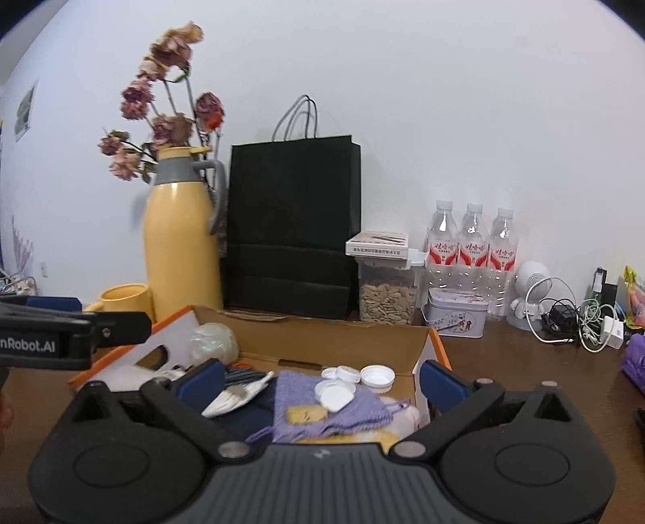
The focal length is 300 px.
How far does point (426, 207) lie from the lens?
1.824 feet

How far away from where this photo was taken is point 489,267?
50.5 cm

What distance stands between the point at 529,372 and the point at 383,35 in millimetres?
699

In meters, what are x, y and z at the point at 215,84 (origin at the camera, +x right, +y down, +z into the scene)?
(-0.271, -0.518, 0.587)

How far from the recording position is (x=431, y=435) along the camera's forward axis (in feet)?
0.20

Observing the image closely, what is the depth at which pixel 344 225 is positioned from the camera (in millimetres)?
492

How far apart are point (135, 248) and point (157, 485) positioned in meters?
0.95

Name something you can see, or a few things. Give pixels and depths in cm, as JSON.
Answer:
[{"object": "brown table", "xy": [524, 371], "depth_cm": 35.4}]

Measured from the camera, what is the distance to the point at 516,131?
17.80 inches

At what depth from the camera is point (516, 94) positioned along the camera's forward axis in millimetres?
426

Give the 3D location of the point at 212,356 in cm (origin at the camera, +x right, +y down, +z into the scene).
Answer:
(-13.0, 7.7, 33.1)

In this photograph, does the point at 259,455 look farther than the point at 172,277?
No

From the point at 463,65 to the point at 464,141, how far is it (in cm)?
18.1

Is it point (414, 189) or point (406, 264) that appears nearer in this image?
point (406, 264)

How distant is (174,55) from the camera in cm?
31.0

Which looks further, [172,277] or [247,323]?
[172,277]

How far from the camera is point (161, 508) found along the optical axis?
0.113 feet

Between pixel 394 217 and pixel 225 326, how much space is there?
1.286 ft
